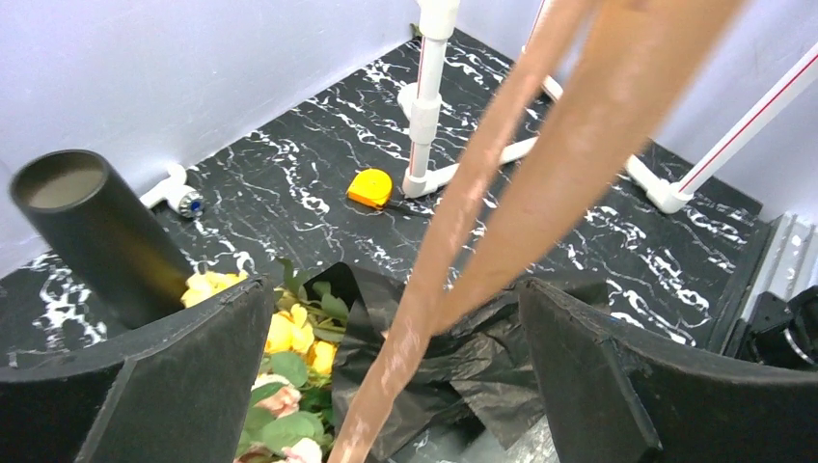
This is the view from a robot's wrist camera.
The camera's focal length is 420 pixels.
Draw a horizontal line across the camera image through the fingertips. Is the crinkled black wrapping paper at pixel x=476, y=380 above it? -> no
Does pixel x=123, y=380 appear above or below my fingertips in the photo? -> below
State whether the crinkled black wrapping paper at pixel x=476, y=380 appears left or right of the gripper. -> right
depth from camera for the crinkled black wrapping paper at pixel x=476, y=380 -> 0.447 m
